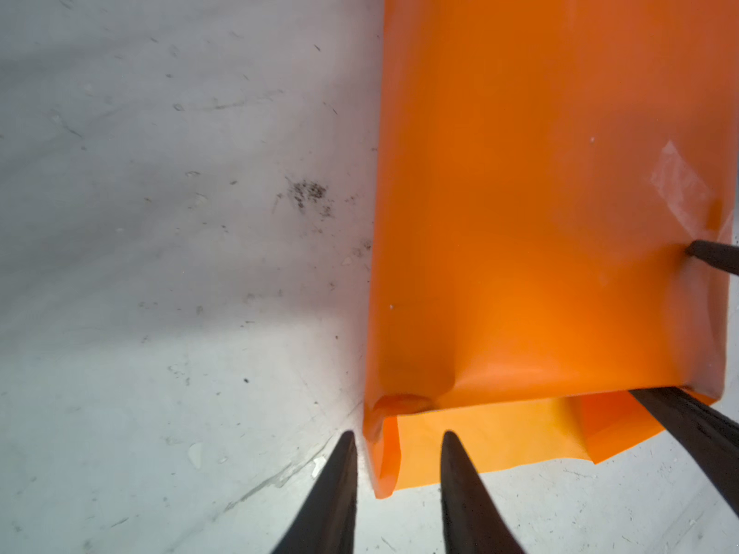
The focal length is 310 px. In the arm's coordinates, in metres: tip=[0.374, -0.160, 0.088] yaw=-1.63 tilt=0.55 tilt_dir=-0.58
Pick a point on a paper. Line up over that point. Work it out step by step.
Paper: pixel (542, 216)
Spot straight below the gripper: (359, 380)
Error right in the image ~ 0.045 m
Error up in the image ~ 0.068 m
Image right, in the arm's axes = (cos(yaw), sin(yaw)) = (cos(-1.63), sin(-1.63)) = (-0.059, -0.998)
Image up, in the arm's axes = (-sin(yaw), cos(yaw)) = (0.998, -0.059)
Move = error right * image right + error up * image up = 0.045 * (-0.059, -0.998) + 0.068 * (0.998, -0.059) = (0.065, -0.049) m
New position = tip + move = (0.374, -0.160) + (0.065, -0.049) = (0.439, -0.209) m
Distance to move = sqrt(0.065**2 + (-0.049)**2) = 0.081 m
Lined up before the move (within 0.02 m)? 0.081 >= 0.02, so no
